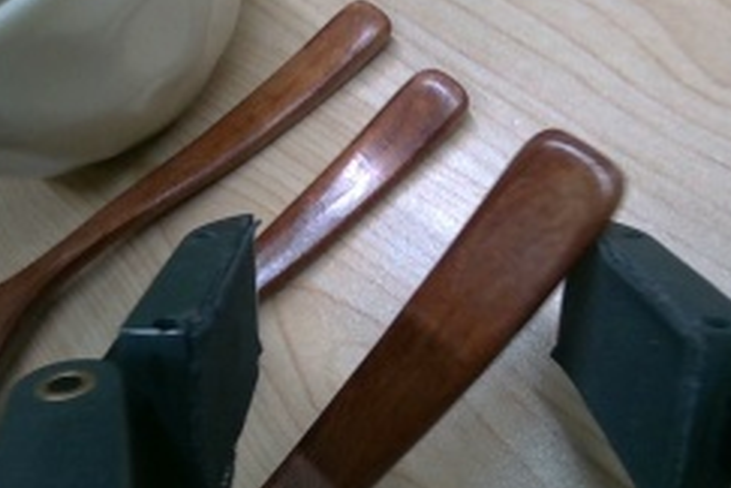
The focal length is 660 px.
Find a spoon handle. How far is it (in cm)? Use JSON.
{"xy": [425, 109], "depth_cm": 14.5}
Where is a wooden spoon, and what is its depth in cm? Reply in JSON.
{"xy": [542, 215], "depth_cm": 8.7}
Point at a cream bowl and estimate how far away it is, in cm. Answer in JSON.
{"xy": [67, 73], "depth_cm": 12.4}
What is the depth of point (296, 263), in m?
0.142
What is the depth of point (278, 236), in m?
0.145
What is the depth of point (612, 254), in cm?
8.4
